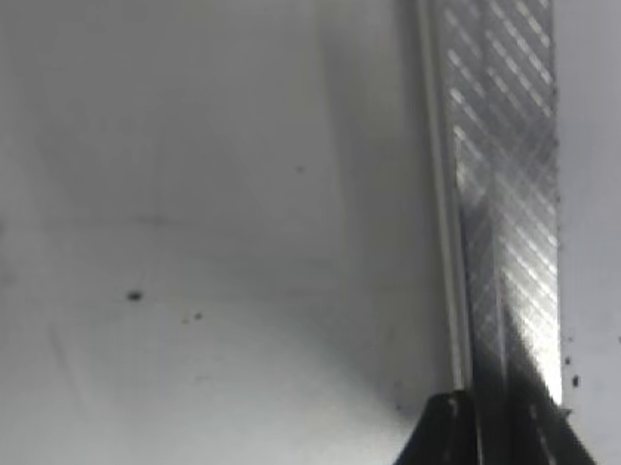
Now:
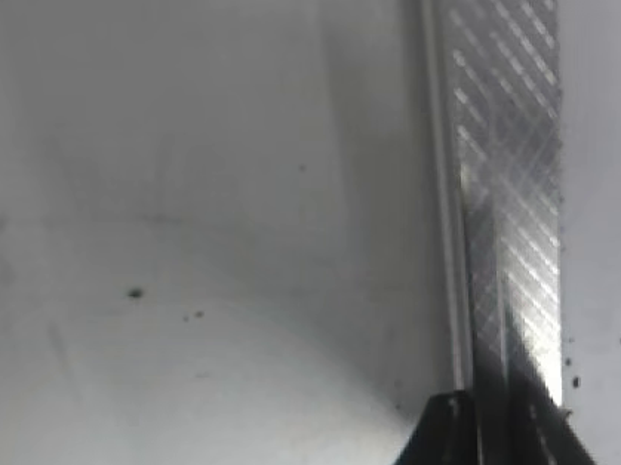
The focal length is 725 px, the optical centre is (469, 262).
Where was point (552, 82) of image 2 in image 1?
[547, 81]
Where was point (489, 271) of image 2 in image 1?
[487, 271]
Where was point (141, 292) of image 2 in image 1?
[140, 295]
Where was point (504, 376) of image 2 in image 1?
[503, 376]
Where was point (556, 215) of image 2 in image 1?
[554, 214]
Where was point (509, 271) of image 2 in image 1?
[507, 271]
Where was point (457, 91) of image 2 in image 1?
[453, 91]
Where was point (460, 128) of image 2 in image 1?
[456, 128]
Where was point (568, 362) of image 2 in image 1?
[567, 361]
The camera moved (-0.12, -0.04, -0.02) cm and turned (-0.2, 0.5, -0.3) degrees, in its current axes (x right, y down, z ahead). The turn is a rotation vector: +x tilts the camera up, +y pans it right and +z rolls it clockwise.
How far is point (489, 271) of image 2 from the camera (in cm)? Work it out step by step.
In image 1: (487, 271)
Lens distortion: small
Without the rotation = (487, 271) rotated by (0.2, -0.5, 0.3) degrees = (481, 269)
Parallax in x = 481 - 489 = -8 px, too small to triangulate
Estimated depth ≈ 10.8 cm
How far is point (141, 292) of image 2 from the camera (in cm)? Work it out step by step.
In image 1: (140, 295)
Lens distortion: small
Without the rotation = (140, 295) rotated by (0.2, -0.5, 0.3) degrees = (132, 291)
Parallax in x = 132 - 141 = -9 px, too small to triangulate
Estimated depth ≈ 10.5 cm
